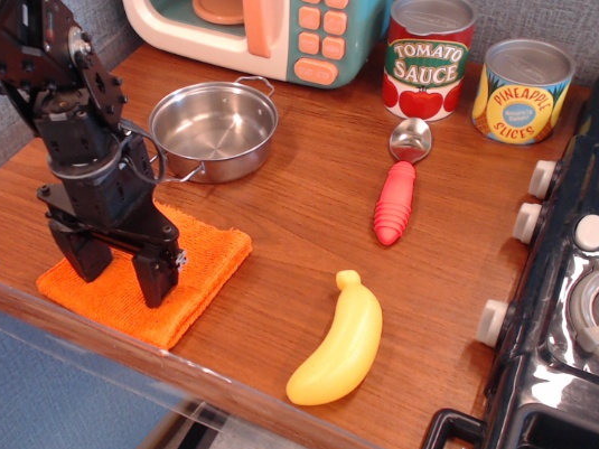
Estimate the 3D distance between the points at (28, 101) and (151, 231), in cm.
9.6
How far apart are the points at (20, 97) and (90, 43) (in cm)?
4.8
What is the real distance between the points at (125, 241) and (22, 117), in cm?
9.9
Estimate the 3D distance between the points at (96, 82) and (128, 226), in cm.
9.3
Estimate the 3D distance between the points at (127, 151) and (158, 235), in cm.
5.0
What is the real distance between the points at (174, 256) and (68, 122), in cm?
9.9
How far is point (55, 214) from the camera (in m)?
0.43
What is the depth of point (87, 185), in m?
0.37
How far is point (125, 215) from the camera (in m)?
0.40
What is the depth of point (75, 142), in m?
0.35
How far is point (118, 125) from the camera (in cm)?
36.4
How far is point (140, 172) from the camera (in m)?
0.40
